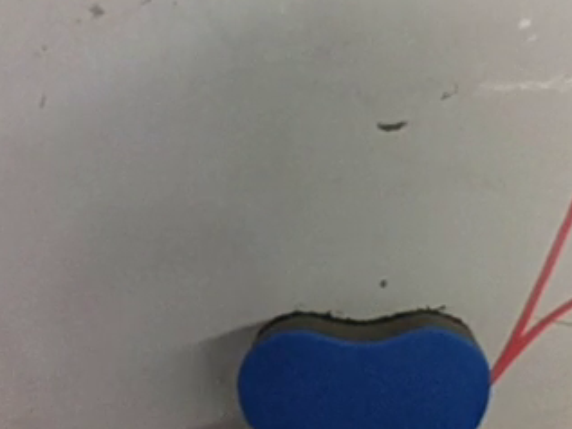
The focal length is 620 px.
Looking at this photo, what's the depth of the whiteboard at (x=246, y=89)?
I'd estimate 91 millimeters.
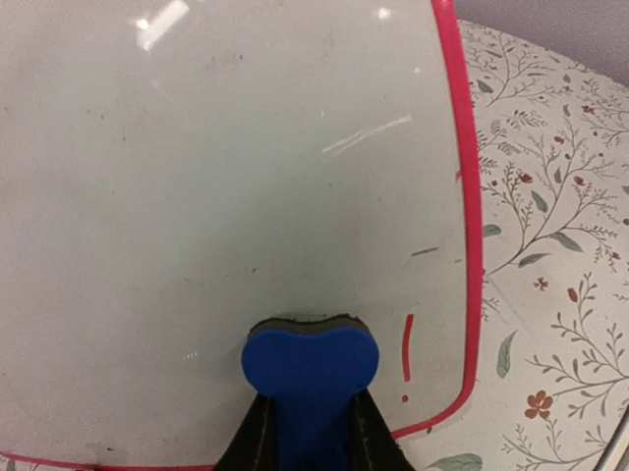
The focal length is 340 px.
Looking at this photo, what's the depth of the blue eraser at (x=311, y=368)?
I'd estimate 83 millimeters.
